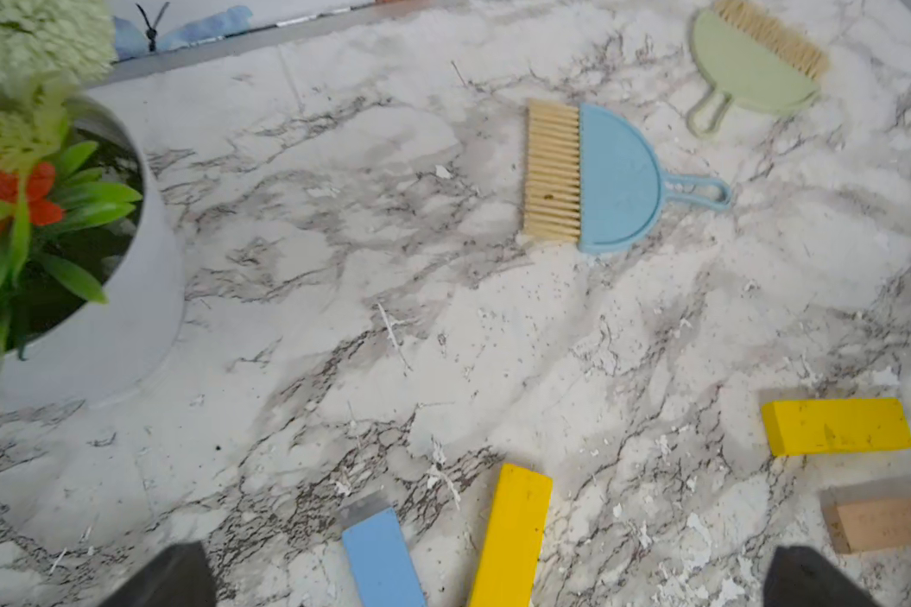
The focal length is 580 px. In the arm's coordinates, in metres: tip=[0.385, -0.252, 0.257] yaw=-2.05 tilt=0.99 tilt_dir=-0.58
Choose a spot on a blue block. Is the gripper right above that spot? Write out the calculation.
Blue block: at (385, 577)
Going straight down, the gripper lands at: (409, 585)
Gap right in the image ≈ -0.012 m
Gap up in the image ≈ 0.004 m
Image right, in the arm's axes = (cos(yaw), sin(yaw)) = (cos(-2.05), sin(-2.05)) = (-0.461, -0.887)
Image up, in the arm's axes = (-sin(yaw), cos(yaw)) = (0.887, -0.461)
Move = gap right × image right + gap up × image up = -0.012 × (-0.461, -0.887) + 0.004 × (0.887, -0.461) = (0.009, 0.009) m
Goal = tip + move = (0.385, -0.252) + (0.009, 0.009) = (0.394, -0.243) m
Length of the move = √(0.009² + 0.009²) = 0.013 m
Lined up (within 0.02 m)? 0.013 < 0.02, so yes
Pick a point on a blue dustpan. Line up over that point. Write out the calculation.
Blue dustpan: at (627, 184)
Going straight down, the gripper lands at: (409, 585)
Gap right in the image ≈ 0.144 m
Gap up in the image ≈ 0.242 m
Image right, in the arm's axes = (cos(yaw), sin(yaw)) = (cos(-2.05), sin(-2.05)) = (-0.461, -0.887)
Image up, in the arm's axes = (-sin(yaw), cos(yaw)) = (0.887, -0.461)
Move = gap right × image right + gap up × image up = 0.144 × (-0.461, -0.887) + 0.242 × (0.887, -0.461) = (0.148, -0.239) m
Goal = tip + move = (0.385, -0.252) + (0.148, -0.239) = (0.533, -0.491) m
Length of the move = √(0.148² + (-0.239)²) = 0.281 m
Lined up before moving (within 0.02 m)? 0.281 ≥ 0.02, so no
